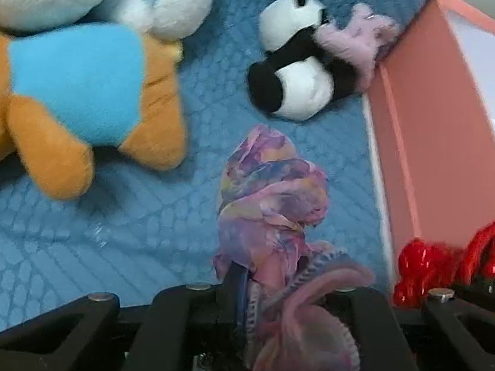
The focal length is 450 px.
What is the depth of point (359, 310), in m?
0.092
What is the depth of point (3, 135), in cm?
20.5
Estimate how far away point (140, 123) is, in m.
0.238
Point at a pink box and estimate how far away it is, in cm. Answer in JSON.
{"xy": [484, 129], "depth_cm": 28.4}
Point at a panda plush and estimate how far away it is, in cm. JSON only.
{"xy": [299, 78], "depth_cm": 33.4}
